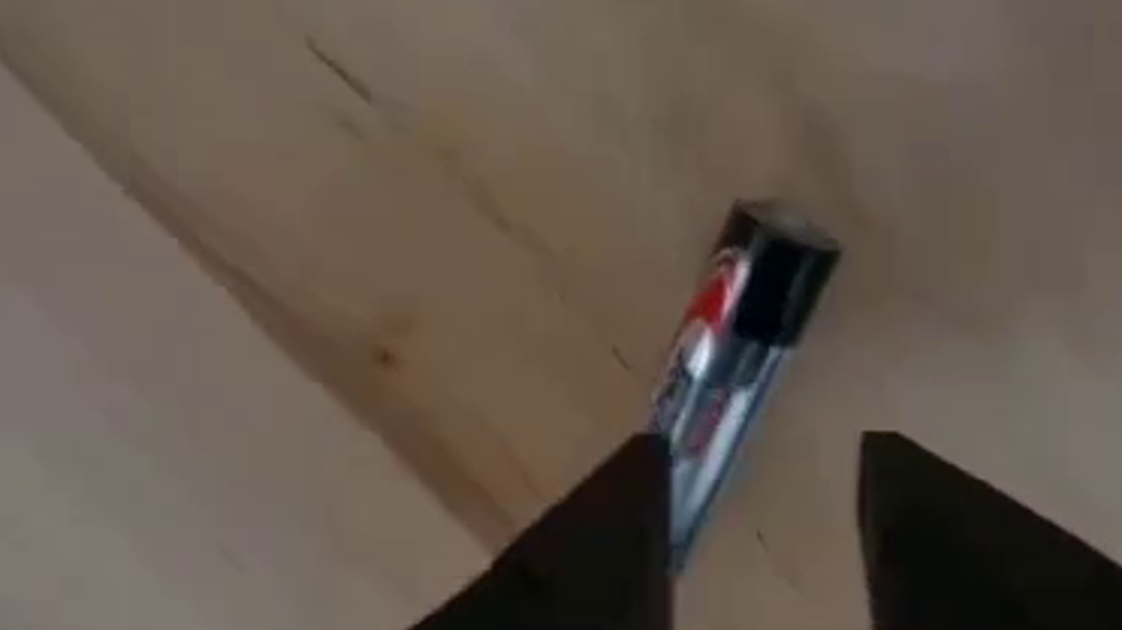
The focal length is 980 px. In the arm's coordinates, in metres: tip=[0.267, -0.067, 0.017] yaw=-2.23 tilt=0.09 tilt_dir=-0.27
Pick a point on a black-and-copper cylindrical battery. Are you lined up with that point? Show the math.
Black-and-copper cylindrical battery: at (743, 324)
Spot straight below the gripper: (752, 436)
Gap right in the picture ~ -0.002 m
Gap up in the picture ~ 0.015 m
Picture right, in the arm's axes = (cos(yaw), sin(yaw)) = (cos(-2.23), sin(-2.23)) = (-0.612, -0.790)
Picture up, in the arm's axes = (-sin(yaw), cos(yaw)) = (0.790, -0.612)
Move = gap right * picture right + gap up * picture up = -0.002 * (-0.612, -0.790) + 0.015 * (0.790, -0.612) = (0.013, -0.008) m
Goal = tip + move = (0.267, -0.067) + (0.013, -0.008) = (0.280, -0.075) m
Distance to move = sqrt(0.013**2 + (-0.008)**2) = 0.015 m
Lined up (within 0.02 m)? 0.015 < 0.02, so yes
